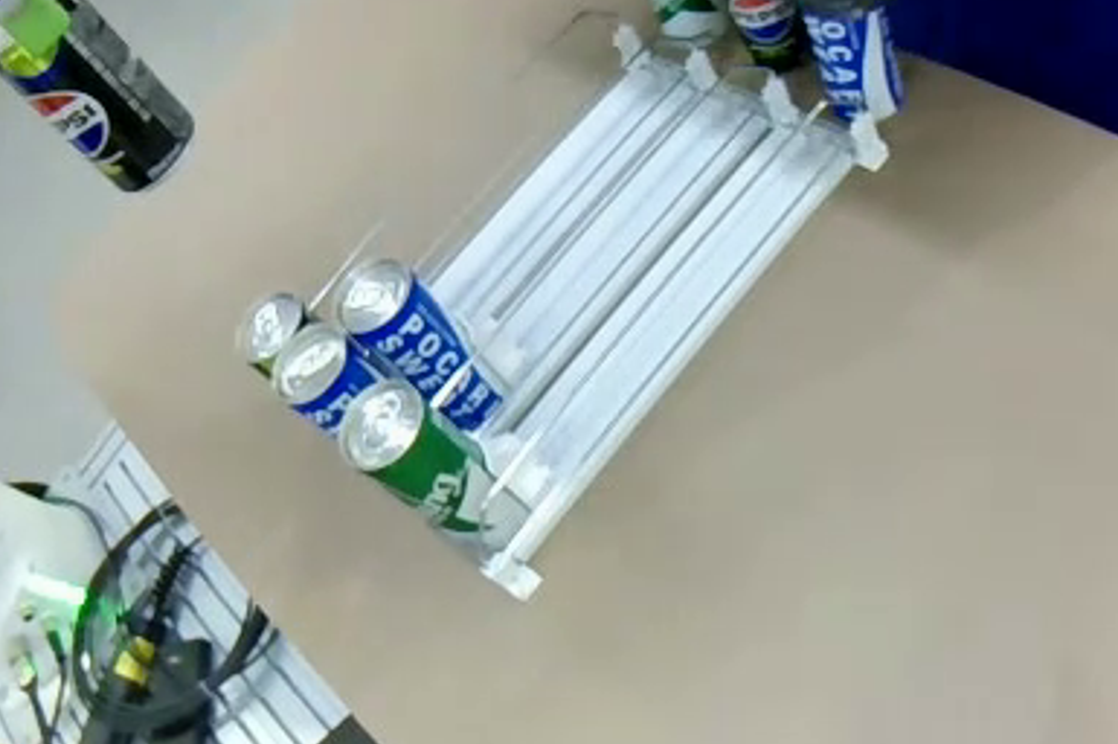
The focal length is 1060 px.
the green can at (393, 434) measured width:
2 in.
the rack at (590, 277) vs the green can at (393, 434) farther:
The rack.
